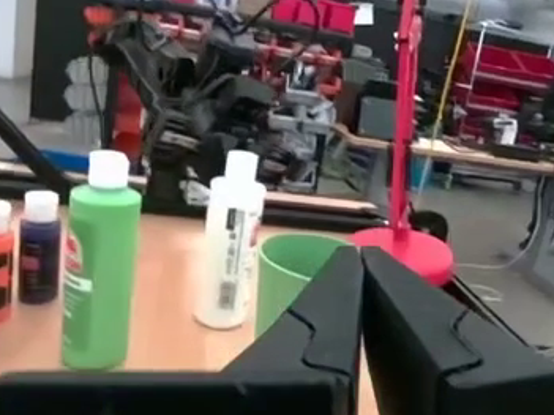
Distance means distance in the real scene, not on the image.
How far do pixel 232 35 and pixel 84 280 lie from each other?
367mm

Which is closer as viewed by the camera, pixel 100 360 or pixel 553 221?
pixel 100 360

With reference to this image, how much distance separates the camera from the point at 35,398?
1.45 inches

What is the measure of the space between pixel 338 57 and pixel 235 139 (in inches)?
69.84

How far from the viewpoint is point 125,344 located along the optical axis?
0.417 m

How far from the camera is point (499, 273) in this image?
3057 millimetres

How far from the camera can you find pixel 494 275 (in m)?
3.018

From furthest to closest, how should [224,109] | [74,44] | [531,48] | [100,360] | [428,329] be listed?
[531,48] > [74,44] > [224,109] > [100,360] > [428,329]

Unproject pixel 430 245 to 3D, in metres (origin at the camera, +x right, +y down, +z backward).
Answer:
(0.200, 0.049, -0.659)

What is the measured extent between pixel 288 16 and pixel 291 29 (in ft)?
0.226

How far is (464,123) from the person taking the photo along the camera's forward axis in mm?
3690

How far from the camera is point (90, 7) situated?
254.2cm

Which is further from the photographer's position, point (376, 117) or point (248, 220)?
point (376, 117)

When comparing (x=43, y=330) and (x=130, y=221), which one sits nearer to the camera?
(x=130, y=221)

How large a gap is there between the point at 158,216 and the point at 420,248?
0.362m

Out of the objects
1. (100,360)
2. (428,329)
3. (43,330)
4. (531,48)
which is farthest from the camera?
(531,48)

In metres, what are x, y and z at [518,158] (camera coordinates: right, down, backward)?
(1.218, -0.246, -2.493)

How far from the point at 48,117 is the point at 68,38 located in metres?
0.609

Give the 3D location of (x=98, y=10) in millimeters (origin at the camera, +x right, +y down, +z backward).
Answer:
(-864, -962, -2488)

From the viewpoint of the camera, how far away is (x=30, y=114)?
3.899m

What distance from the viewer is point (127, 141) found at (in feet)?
8.508

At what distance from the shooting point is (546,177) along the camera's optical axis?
284.1cm

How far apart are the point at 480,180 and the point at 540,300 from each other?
8.393 feet
